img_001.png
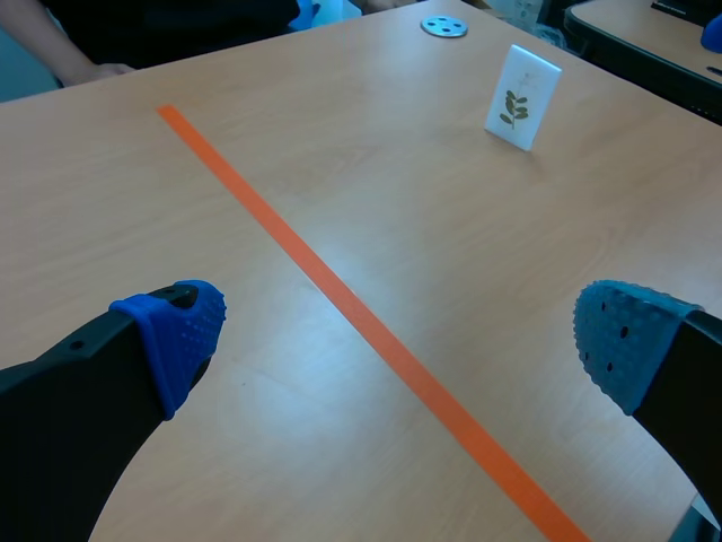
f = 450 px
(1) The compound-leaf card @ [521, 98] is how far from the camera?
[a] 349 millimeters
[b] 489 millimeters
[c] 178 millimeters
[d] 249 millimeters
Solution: [b] 489 millimeters
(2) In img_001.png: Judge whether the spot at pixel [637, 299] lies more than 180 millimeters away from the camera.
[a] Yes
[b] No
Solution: [b] No
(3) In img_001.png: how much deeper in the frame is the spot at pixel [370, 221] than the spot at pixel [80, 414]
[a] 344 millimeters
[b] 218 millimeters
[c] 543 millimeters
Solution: [a] 344 millimeters
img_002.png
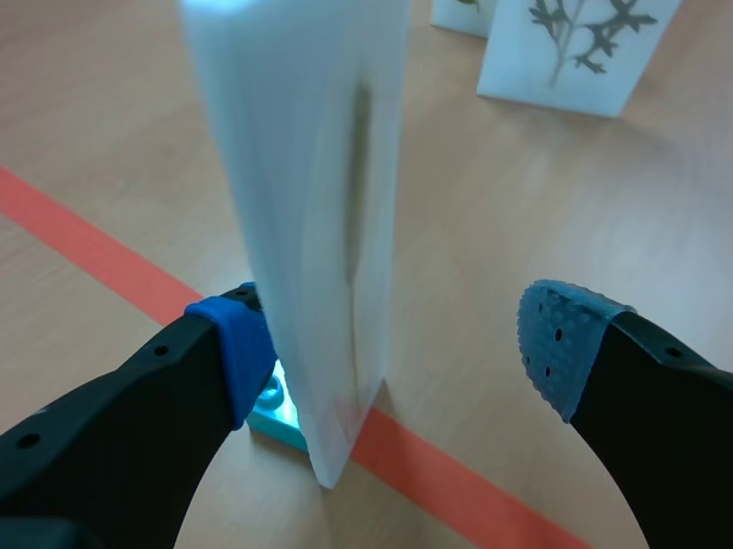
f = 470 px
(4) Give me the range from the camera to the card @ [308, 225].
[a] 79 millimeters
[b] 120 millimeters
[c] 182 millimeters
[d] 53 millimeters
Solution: [a] 79 millimeters
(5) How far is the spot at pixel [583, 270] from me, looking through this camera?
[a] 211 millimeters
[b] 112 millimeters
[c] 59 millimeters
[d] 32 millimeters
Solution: [a] 211 millimeters
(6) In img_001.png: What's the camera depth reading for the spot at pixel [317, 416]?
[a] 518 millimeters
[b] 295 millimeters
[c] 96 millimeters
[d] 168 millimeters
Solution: [b] 295 millimeters
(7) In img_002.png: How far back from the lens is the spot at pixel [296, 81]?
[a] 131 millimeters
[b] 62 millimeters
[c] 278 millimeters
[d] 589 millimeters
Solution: [b] 62 millimeters
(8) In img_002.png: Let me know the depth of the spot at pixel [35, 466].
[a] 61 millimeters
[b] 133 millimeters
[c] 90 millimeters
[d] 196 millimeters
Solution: [a] 61 millimeters
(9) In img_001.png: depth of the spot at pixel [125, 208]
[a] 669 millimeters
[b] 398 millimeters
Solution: [b] 398 millimeters
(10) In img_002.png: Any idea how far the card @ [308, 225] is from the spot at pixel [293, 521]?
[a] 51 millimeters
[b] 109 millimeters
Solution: [b] 109 millimeters
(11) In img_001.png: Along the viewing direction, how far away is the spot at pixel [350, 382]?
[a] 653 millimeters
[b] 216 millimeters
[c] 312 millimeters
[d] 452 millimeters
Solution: [c] 312 millimeters
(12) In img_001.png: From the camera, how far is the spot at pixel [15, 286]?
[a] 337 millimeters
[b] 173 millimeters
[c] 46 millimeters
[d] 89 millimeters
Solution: [a] 337 millimeters
